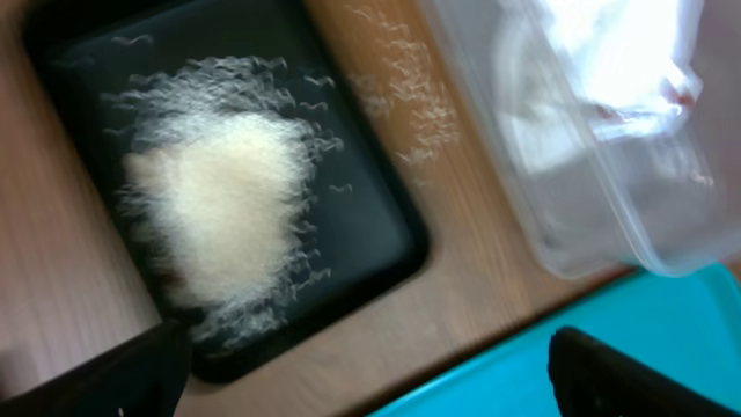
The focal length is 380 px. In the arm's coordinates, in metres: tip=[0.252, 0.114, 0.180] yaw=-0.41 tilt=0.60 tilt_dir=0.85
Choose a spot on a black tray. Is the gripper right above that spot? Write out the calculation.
Black tray: pixel (368, 238)
Spot straight below the gripper: (318, 284)
Error right in the picture: about 0.037 m
Error up in the picture: about 0.035 m
Picture right, in the arm's axes = (cos(yaw), sin(yaw)) = (cos(-0.41), sin(-0.41)) = (0.917, -0.399)
Picture up, in the arm's axes = (-sin(yaw), cos(yaw)) = (0.399, 0.917)
Move = error right * picture right + error up * picture up = 0.037 * (0.917, -0.399) + 0.035 * (0.399, 0.917) = (0.048, 0.017) m
New position = tip + move = (0.252, 0.114) + (0.048, 0.017) = (0.300, 0.131) m
Length of the move = sqrt(0.048^2 + 0.017^2) = 0.051 m
Lined up (within 0.02 m)? 0.051 >= 0.02, so no
